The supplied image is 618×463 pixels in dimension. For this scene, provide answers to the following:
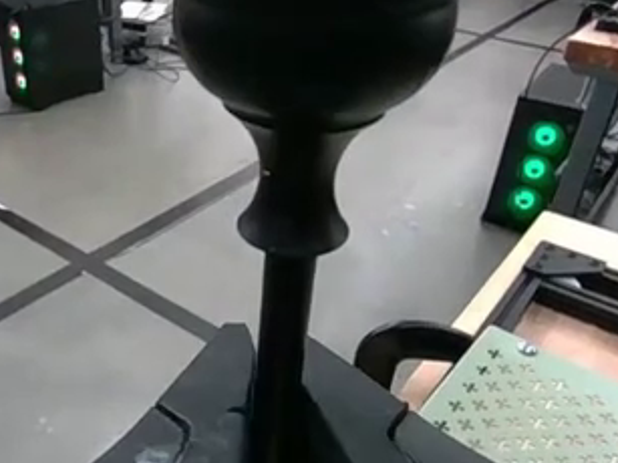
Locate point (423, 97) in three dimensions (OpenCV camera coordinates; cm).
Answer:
(58.5, -70.6, 362.1)

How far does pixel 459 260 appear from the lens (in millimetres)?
2299

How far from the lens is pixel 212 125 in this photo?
3.09m

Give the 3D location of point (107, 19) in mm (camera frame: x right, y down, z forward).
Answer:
(-1103, -1163, 3471)

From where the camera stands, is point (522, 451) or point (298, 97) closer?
point (298, 97)

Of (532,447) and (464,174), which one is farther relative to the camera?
(464,174)

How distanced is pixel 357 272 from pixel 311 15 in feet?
6.96

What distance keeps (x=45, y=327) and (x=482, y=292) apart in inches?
58.27

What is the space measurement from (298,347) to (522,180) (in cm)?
237.5

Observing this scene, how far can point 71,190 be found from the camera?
2.44 metres

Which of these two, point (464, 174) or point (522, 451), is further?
point (464, 174)

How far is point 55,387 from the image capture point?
1.58m

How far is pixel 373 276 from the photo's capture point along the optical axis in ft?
7.10

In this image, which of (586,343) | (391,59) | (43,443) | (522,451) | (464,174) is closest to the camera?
(391,59)

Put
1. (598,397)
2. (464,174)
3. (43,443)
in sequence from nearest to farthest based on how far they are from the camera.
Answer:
(598,397), (43,443), (464,174)

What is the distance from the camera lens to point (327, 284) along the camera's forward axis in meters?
2.10

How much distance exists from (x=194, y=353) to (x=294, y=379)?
5.674 feet

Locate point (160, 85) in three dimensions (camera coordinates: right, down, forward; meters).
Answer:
(-0.813, -0.791, 3.480)

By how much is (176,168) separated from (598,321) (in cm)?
225.6

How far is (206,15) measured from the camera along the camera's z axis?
0.223ft

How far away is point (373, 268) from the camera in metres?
2.21

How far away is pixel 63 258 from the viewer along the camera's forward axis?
2.05m

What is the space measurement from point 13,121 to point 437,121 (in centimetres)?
205.6
